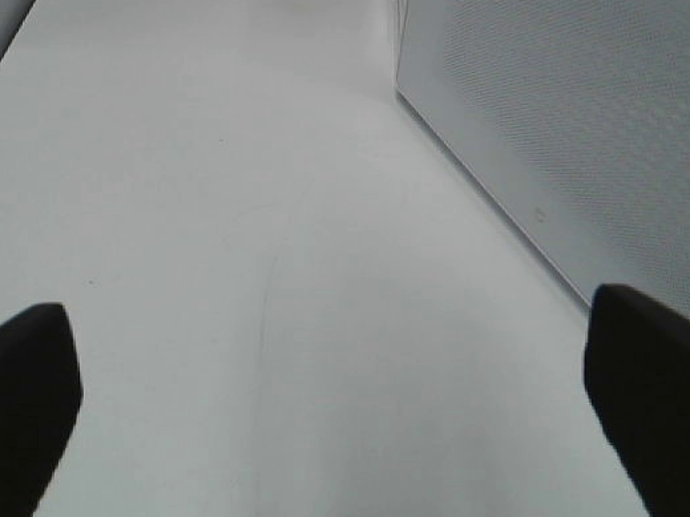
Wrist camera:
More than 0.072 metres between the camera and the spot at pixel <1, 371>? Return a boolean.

True

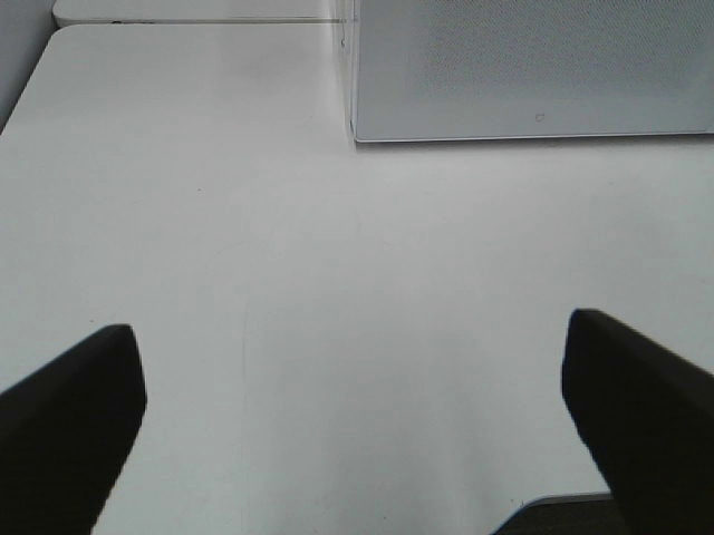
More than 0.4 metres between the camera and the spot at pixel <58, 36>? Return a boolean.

True

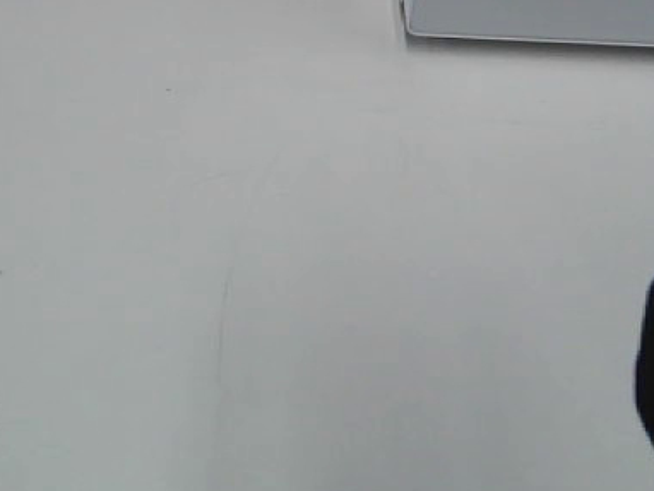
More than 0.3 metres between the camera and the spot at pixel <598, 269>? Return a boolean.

True

